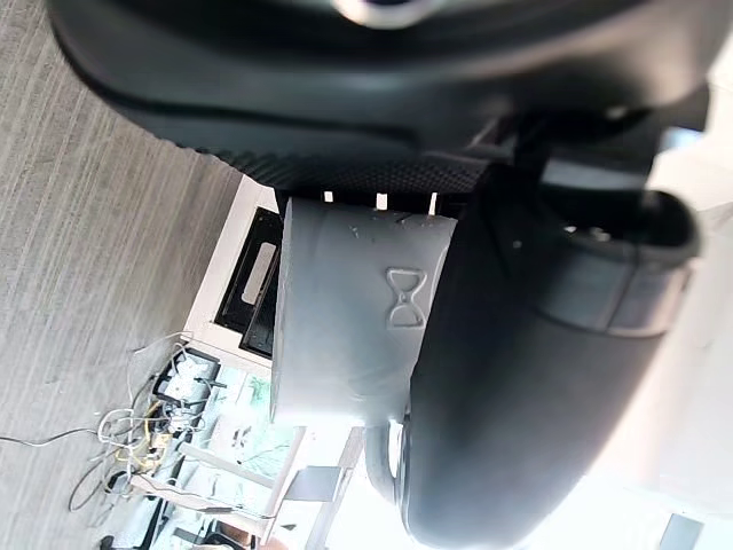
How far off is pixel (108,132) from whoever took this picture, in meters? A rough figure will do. 0.87 m.
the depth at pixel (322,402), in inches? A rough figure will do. 4 in.
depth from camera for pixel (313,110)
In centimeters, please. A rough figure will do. 5 cm.
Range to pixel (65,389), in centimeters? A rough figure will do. 103 cm.
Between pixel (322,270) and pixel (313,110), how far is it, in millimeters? 46 mm.
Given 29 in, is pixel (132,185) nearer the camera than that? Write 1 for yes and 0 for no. 0
